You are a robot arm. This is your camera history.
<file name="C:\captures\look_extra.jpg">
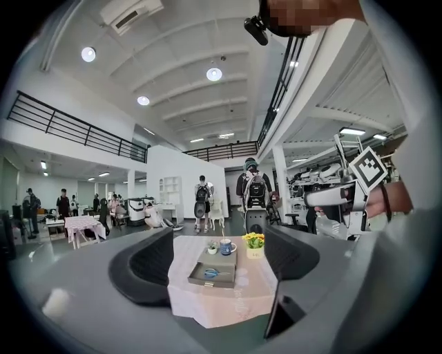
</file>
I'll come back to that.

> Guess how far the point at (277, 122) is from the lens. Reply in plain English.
That's 2.19 metres.
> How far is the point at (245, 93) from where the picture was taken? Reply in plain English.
It's about 4.83 metres away.
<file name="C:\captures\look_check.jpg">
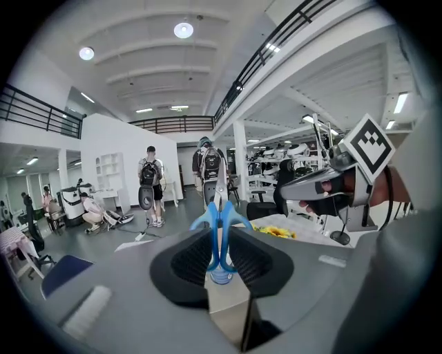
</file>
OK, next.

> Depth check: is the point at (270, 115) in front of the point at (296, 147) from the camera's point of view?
no
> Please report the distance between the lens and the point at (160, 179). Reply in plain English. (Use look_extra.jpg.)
Roughly 4.11 metres from the viewpoint.
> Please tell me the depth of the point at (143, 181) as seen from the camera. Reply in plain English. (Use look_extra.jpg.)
It's 6.16 metres away.
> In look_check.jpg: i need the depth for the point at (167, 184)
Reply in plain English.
2.90 metres or so.
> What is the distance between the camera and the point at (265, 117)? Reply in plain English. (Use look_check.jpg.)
Estimated at 3.17 metres.
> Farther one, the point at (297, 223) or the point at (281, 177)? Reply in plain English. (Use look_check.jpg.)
The point at (281, 177) is the farther one.
